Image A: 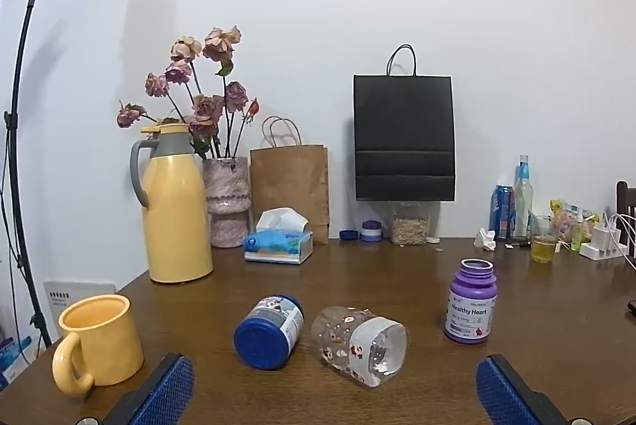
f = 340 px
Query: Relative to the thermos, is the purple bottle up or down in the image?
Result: Down.
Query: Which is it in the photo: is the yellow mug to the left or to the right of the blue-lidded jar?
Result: Left.
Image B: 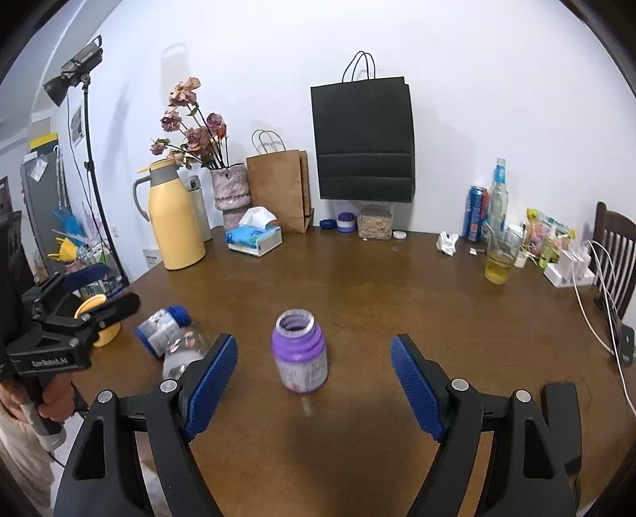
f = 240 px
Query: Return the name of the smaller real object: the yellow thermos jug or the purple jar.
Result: The purple jar.
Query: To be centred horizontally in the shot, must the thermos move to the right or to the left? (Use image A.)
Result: Right.
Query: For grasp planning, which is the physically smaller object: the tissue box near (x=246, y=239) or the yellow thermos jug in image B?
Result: The tissue box.
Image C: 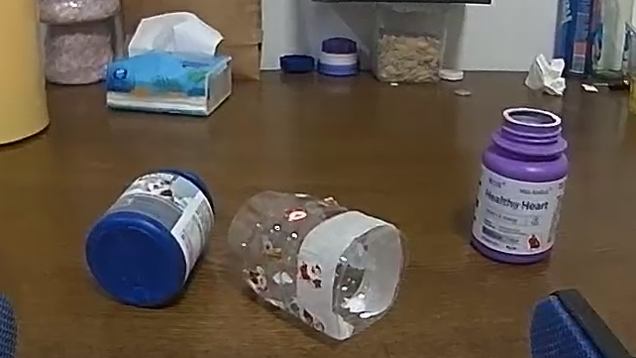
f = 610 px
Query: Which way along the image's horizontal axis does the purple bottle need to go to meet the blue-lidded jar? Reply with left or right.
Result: Left.
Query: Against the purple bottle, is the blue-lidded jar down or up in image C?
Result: Down.
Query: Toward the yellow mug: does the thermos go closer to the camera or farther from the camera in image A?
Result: Closer.
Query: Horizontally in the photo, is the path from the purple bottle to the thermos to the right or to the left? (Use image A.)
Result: Left.
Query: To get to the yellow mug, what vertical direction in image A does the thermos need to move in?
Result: Down.
